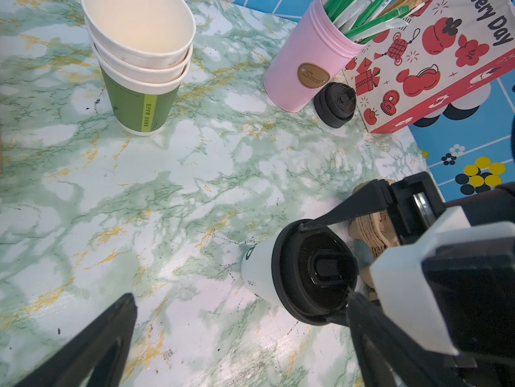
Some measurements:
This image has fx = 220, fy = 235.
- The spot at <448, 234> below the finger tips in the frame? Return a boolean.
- False
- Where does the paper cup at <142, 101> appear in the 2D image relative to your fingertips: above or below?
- Above
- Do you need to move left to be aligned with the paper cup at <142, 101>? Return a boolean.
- True
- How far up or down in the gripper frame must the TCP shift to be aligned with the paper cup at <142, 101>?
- Up: 5.7 centimeters
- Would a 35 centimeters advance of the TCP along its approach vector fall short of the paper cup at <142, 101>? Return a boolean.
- False
